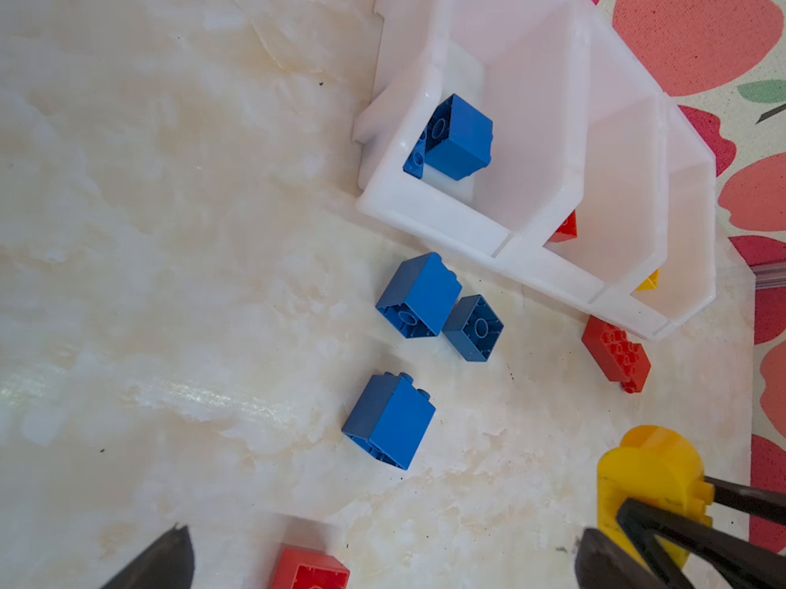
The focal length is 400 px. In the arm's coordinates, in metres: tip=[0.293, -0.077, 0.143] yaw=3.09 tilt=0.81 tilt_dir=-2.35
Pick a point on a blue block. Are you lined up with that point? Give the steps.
Blue block: pixel (393, 410)
Going straight down, the gripper lands at: (239, 452)
Gap right in the image ≈ 0.072 m
Gap up in the image ≈ 0.018 m
Image right, in the arm's axes = (cos(yaw), sin(yaw)) = (cos(3.09), sin(3.09)) = (-0.999, 0.052)
Image up, in the arm's axes = (-sin(yaw), cos(yaw)) = (-0.052, -0.999)
Move = gap right * image right + gap up * image up = 0.072 * (-0.999, 0.052) + 0.018 * (-0.052, -0.999) = (-0.073, -0.014) m
New position = tip + move = (0.293, -0.077) + (-0.073, -0.014) = (0.220, -0.091) m
Distance to move = sqrt((-0.073)^2 + (-0.014)^2) = 0.074 m
Lined up (within 0.02 m)? 0.074 >= 0.02, so no
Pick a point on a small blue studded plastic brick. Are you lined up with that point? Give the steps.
Small blue studded plastic brick: pixel (472, 329)
Going straight down, the gripper lands at: (239, 452)
Gap right in the image ≈ 0.147 m
Gap up in the image ≈ 0.064 m
Image right, in the arm's axes = (cos(yaw), sin(yaw)) = (cos(3.09), sin(3.09)) = (-0.999, 0.052)
Image up, in the arm's axes = (-sin(yaw), cos(yaw)) = (-0.052, -0.999)
Move = gap right * image right + gap up * image up = 0.147 * (-0.999, 0.052) + 0.064 * (-0.052, -0.999) = (-0.150, -0.056) m
New position = tip + move = (0.293, -0.077) + (-0.150, -0.056) = (0.143, -0.133) m
Distance to move = sqrt((-0.150)^2 + (-0.056)^2) = 0.160 m
Lined up (within 0.02 m)? 0.160 >= 0.02, so no
